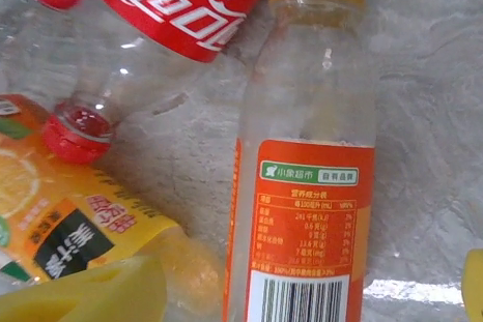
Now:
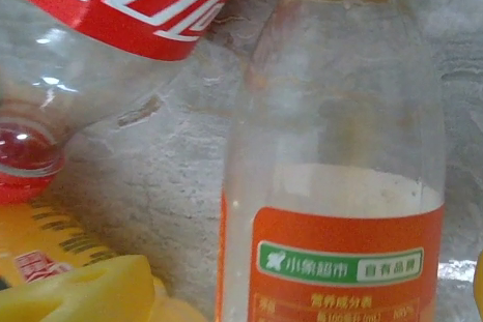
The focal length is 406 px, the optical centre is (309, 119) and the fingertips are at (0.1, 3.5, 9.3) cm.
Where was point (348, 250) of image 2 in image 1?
[313, 163]
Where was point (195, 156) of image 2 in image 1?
[210, 136]
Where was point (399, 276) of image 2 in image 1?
[343, 182]
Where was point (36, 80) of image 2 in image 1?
[114, 72]
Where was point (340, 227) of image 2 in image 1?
[309, 149]
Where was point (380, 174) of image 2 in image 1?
[335, 125]
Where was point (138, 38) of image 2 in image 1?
[187, 46]
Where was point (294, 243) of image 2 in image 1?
[282, 160]
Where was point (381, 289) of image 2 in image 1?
[332, 188]
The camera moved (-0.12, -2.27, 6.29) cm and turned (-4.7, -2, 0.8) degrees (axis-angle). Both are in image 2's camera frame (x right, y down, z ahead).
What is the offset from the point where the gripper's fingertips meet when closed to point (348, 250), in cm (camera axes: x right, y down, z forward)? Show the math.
In image 1: (313, 163)
Lens distortion: small
Without the rotation = (313, 163) rotated by (4.7, 2, -0.8) degrees = (328, 129)
Disparity in y = 129 - 250 = -121 px
Pixels from centre = 129 - 119 = 10 px
Depth = (focal length * move down - pixels from centre * move ahead) / disparity = (406 * (-2.27) - 10 * 6.29) / (-121) = (-921.62 - 62.9) / (-121) = -984.52 / (-121) = 8.1 cm
Right of the camera = (x - centre x) * depth / focal length = (348 - 309) * 8.1 / 406 = 0.8 cm
Down from the camera = (y - centre y) * depth / focal length = (250 - 119) * 8.1 / 406 = 2.6 cm
From the fingertips = (right, down, depth) - fingertips = (0.8, 2.6, 8.1) - (0.1, 3.5, 9.3) = (0.7, -0.9, -1.2) cm
Is that point where the fingertips would close? maybe
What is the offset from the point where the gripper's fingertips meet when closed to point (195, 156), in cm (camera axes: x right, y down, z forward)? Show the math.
In image 1: (210, 136)
Lens distortion: small
Without the rotation = (210, 136) rotated by (4.7, 2, -0.8) degrees = (225, 104)
Disparity in y = 104 - 156 = -52 px
Pixels from centre = 104 - 119 = -15 px
Depth = (focal length * move down - pixels from centre * move ahead) / disparity = (406 * (-2.27) - (-15) * 6.29) / (-52) = (-921.62 - (-94.35)) / (-52) = -827.27 / (-52) = 15.9 cm
Right of the camera = (x - centre x) * depth / focal length = (195 - 309) * 15.9 / 406 = -4.5 cm
Down from the camera = (y - centre y) * depth / focal length = (156 - 119) * 15.9 / 406 = 1.4 cm
From the fingertips = (right, down, depth) - fingertips = (-4.5, 1.4, 15.9) - (0.1, 3.5, 9.3) = (-4.6, -2.1, 6.6) cm
Is that point where the fingertips would close? no
